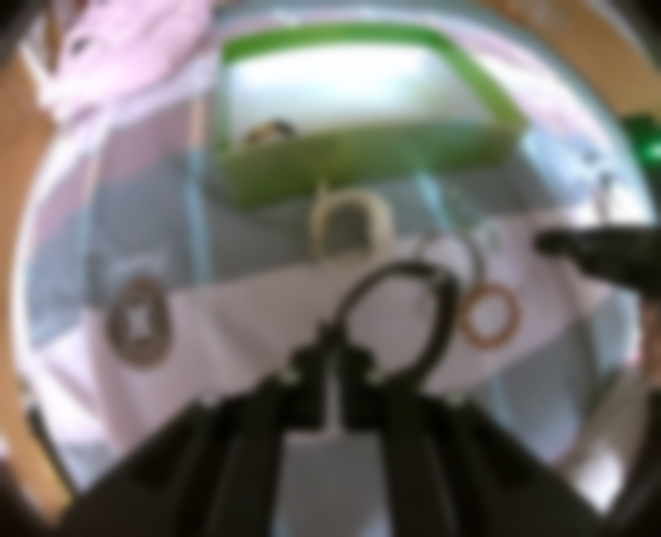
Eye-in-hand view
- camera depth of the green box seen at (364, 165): 18.4 cm
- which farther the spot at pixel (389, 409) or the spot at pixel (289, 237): the spot at pixel (289, 237)
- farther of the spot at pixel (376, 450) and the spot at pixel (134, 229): the spot at pixel (134, 229)
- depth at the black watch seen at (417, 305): 18.2 cm
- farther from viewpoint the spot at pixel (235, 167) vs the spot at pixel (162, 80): the spot at pixel (162, 80)
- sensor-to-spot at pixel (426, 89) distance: 25.6 cm
